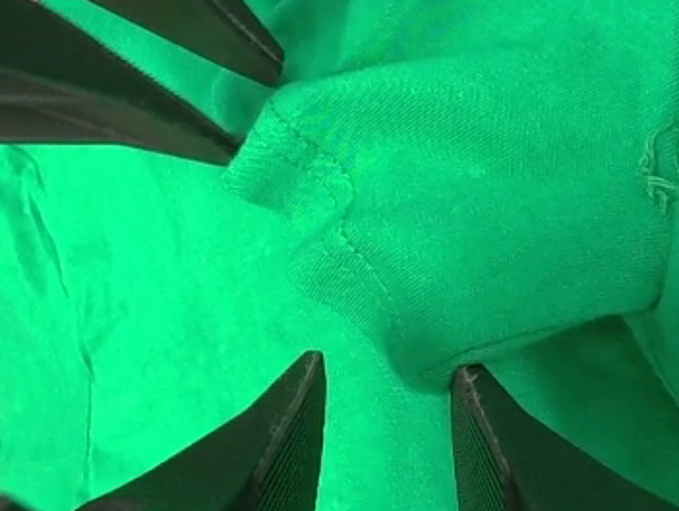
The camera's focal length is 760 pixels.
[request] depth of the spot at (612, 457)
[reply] 155 millimetres
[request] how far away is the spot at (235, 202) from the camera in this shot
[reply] 246 millimetres
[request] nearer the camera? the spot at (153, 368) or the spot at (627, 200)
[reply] the spot at (627, 200)
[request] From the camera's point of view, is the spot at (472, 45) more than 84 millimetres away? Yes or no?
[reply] yes
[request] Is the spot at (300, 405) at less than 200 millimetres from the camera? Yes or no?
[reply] yes
